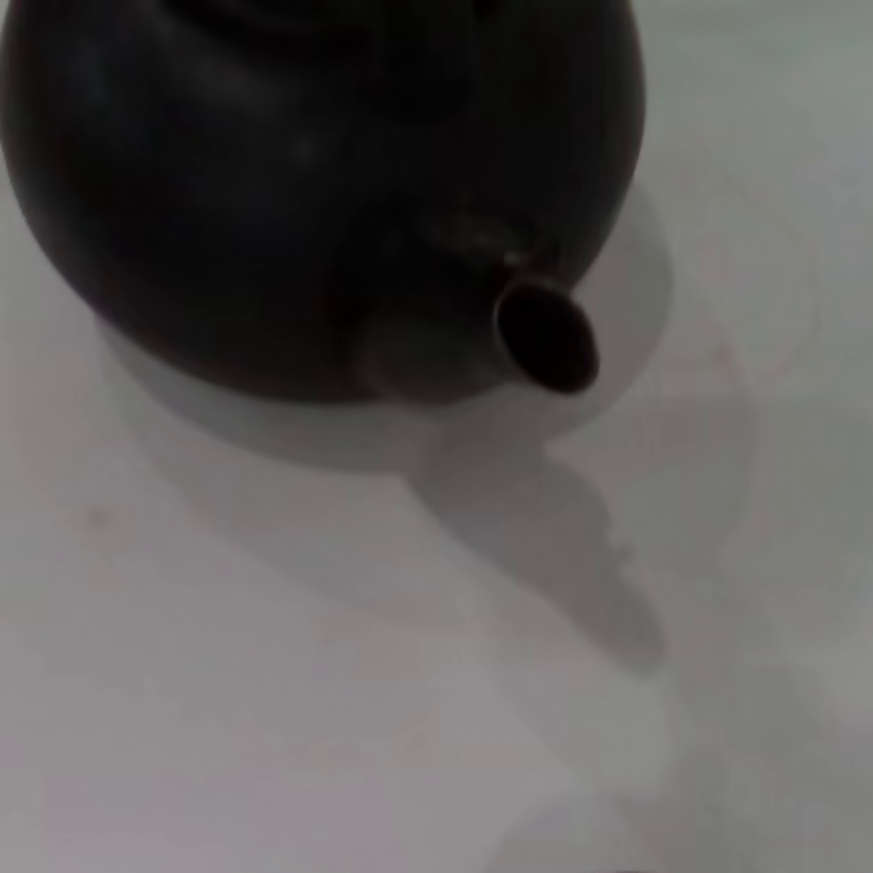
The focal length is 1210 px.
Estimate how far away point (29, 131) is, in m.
0.233
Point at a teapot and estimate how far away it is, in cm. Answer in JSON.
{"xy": [273, 181], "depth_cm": 21.0}
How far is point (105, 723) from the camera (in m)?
0.235
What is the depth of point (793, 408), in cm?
28.1
